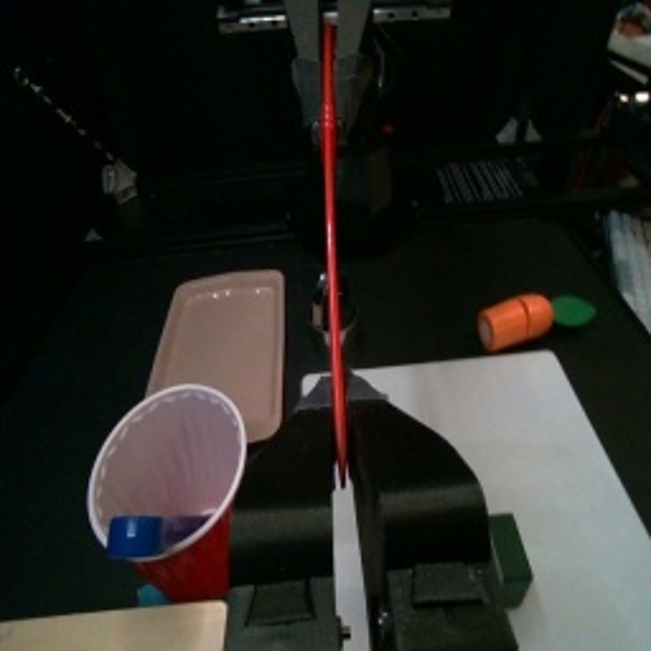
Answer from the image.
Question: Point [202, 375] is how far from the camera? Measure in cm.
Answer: Around 38.5 cm.

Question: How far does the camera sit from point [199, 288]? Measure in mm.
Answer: 459 mm or so.

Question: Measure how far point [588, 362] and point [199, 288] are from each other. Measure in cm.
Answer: About 40.7 cm.

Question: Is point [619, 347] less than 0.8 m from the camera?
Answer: yes

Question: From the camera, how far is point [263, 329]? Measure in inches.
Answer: It's 16.4 in away.

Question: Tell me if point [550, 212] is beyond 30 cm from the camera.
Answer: yes

